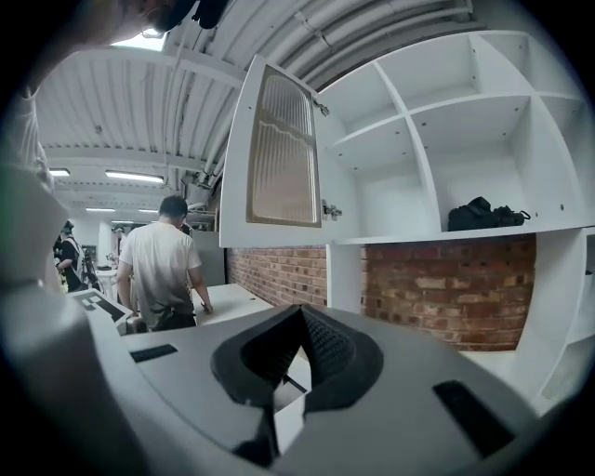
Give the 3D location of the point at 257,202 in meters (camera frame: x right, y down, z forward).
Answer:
(-0.082, -0.068, 0.268)

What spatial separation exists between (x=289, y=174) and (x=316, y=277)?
2.210 feet

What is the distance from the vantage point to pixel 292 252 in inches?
39.72

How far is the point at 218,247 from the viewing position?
6.702ft

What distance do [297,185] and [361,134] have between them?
259 millimetres

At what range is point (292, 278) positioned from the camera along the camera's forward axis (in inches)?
39.69

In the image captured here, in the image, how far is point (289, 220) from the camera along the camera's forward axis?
319mm

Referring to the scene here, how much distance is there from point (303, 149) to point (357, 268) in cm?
48.4

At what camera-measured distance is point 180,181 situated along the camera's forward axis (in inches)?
99.79

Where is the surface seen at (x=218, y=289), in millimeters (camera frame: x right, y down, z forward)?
(-1020, 676, 1578)

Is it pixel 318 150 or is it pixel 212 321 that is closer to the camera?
pixel 318 150

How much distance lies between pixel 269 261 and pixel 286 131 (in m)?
1.062

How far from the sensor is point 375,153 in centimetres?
42.9

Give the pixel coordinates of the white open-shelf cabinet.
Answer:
(446, 138)

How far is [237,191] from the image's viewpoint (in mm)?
240

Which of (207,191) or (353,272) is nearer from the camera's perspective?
(353,272)

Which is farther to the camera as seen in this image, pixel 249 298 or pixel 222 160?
pixel 222 160

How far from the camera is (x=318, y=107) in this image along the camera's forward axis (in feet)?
1.465
